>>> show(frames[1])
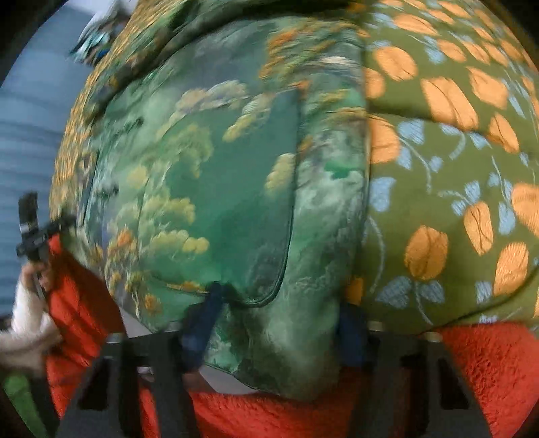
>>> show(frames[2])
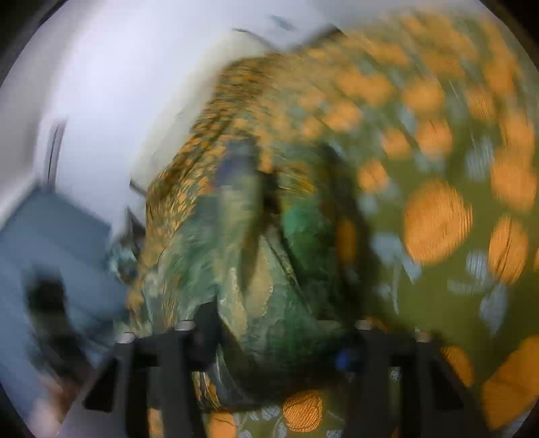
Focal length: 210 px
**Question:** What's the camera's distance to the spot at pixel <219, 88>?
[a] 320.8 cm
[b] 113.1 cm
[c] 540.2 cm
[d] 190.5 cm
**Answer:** b

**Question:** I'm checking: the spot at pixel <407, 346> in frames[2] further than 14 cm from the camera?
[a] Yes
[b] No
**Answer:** b

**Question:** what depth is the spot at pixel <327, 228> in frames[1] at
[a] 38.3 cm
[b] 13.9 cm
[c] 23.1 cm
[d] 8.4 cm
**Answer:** d

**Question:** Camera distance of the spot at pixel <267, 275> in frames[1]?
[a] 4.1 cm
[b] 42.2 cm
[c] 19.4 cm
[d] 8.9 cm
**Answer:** d

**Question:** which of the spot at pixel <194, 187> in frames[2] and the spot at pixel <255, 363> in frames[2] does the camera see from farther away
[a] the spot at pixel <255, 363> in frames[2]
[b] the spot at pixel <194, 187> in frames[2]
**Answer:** b

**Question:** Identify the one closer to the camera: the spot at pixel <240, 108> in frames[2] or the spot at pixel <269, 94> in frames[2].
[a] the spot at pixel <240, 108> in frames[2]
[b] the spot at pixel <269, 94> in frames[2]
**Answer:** b

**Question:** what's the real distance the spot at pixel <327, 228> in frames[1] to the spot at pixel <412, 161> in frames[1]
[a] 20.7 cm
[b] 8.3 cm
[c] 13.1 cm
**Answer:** b

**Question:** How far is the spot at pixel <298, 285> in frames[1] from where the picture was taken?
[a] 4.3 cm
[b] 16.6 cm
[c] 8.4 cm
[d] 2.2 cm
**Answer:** c

